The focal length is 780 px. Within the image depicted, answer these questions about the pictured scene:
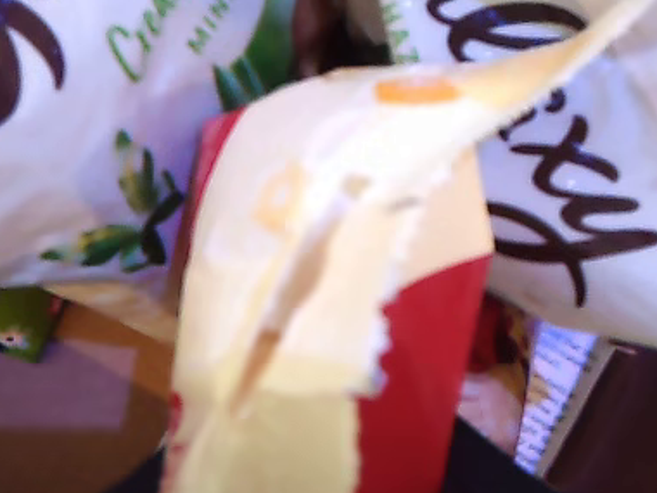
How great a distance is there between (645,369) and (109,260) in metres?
0.124

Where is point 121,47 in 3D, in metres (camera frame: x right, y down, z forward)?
(-0.030, -0.029, 0.114)

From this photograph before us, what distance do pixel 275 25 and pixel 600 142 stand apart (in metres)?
0.057

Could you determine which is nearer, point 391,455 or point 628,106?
point 391,455

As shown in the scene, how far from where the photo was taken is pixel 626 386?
181 mm

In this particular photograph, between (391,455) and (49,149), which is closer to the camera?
(391,455)

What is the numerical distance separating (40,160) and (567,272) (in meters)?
0.077

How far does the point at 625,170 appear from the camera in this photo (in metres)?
0.109

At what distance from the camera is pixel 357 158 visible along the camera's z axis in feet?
0.277

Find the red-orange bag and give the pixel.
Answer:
(338, 381)

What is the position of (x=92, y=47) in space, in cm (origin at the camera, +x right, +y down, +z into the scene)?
(-3.4, -2.9, 11.1)

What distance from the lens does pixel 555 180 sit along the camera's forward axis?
11.1 cm

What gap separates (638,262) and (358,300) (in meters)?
0.050

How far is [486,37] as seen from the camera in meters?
0.118

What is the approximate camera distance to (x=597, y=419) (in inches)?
7.10

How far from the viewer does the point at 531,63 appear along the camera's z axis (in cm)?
8.8

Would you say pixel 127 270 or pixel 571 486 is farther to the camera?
pixel 571 486

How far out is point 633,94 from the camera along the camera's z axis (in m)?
0.108
